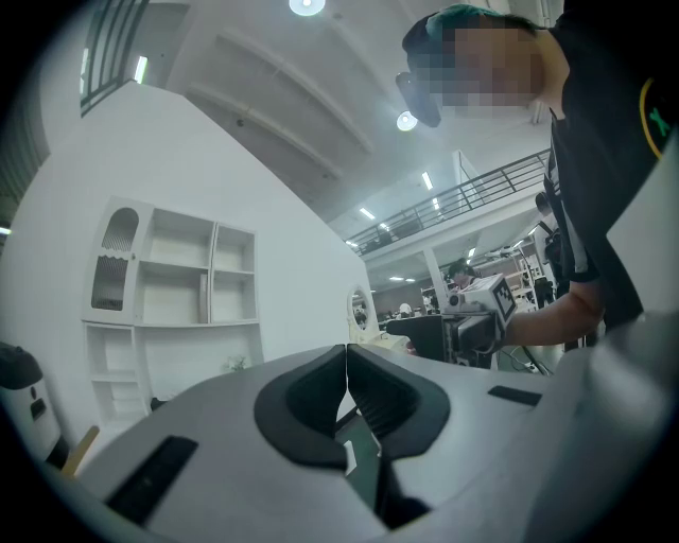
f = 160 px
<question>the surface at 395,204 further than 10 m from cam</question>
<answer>No.</answer>
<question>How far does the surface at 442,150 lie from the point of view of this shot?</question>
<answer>3.25 m.</answer>
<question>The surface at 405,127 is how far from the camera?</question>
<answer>2.98 m.</answer>
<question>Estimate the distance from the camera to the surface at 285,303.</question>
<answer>1.31 m.</answer>
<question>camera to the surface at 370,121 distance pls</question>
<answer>3.02 m.</answer>
